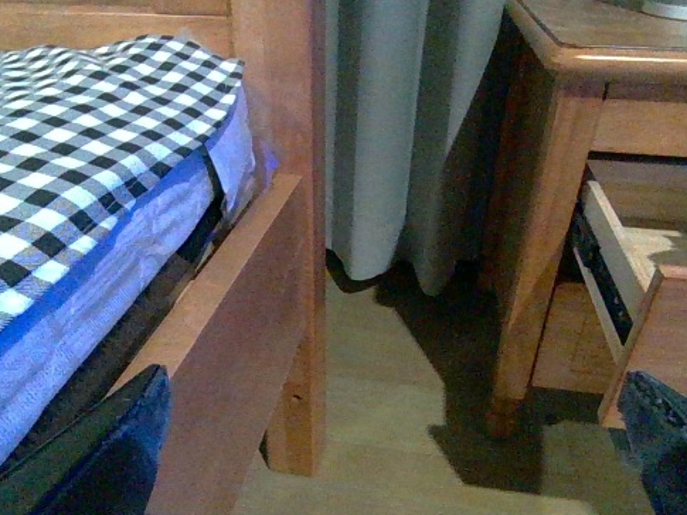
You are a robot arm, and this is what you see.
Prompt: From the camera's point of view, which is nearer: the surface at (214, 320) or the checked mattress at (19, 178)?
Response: Going with the checked mattress at (19, 178).

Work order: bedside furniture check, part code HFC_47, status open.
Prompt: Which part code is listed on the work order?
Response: The part code listed is HFC_47.

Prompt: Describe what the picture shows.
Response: A wooden bed with a black and white checked cover stands on the left, a wooden cabinet with an open drawer is on the right, and a grey curtain hangs between them.

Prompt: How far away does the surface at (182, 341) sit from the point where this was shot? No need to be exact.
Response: 28 cm, roughly.

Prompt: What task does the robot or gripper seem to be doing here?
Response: Opening or closing a drawer

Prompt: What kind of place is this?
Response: It looks like a bedroom with a pale floor.

